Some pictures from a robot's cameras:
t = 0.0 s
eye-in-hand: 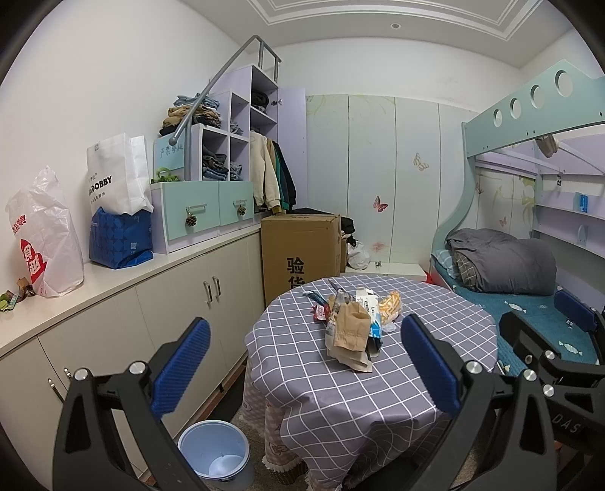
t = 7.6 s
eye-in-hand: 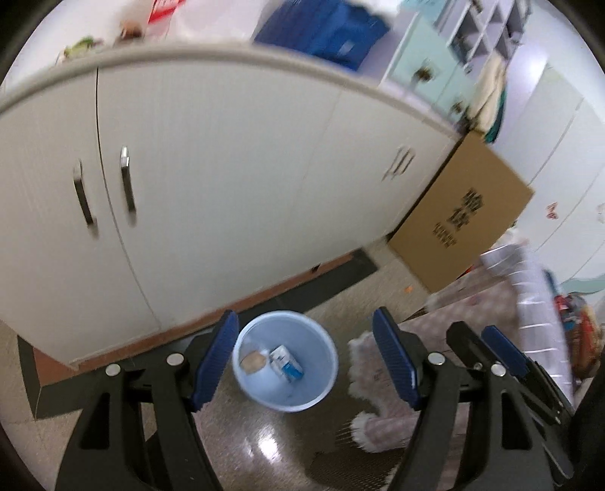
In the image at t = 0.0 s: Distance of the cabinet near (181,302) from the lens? 78.5 centimeters
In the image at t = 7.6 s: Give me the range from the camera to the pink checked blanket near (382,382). 46.6 centimeters
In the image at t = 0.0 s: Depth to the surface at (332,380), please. 32.7 centimeters
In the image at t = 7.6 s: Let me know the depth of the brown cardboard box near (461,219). 96.1 centimeters
